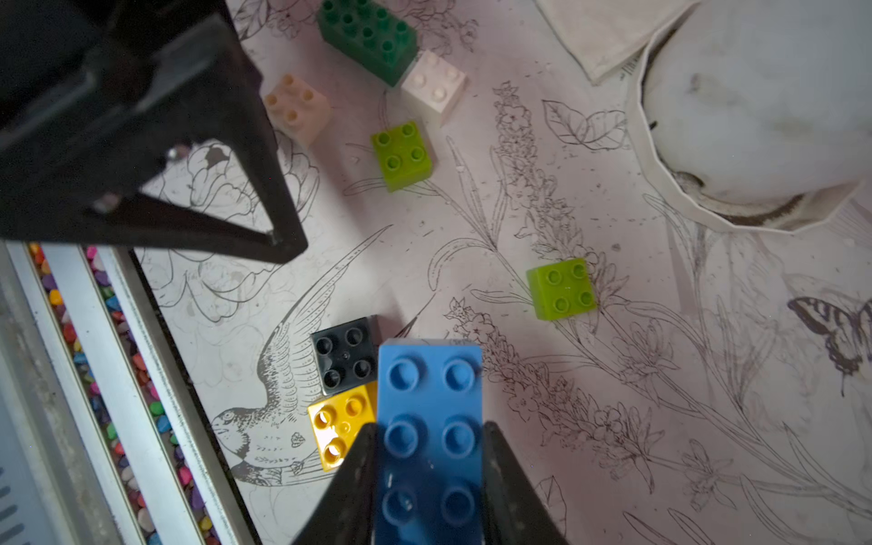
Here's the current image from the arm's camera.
* **the lime brick at x=561, y=290 physical width:** 3.6 cm
* **sensor-to-lime brick at x=561, y=290 distance:** 18.9 cm
